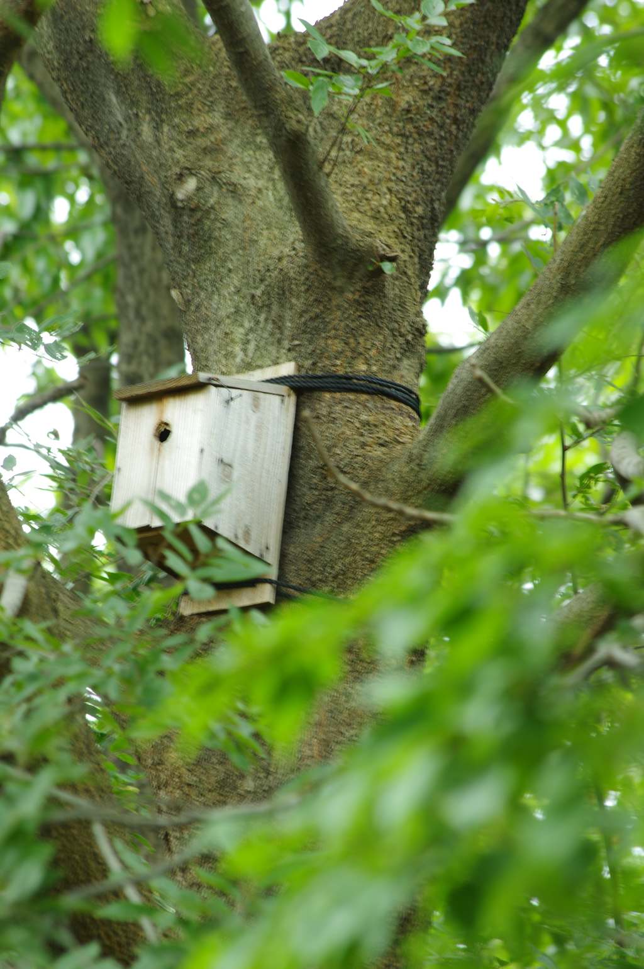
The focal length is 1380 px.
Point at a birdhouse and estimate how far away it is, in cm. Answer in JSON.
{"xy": [212, 455], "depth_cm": 161.9}
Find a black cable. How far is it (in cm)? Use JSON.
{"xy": [351, 387], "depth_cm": 165.6}
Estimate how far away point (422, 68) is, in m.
1.805
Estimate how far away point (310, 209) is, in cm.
159.4
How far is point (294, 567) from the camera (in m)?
1.620
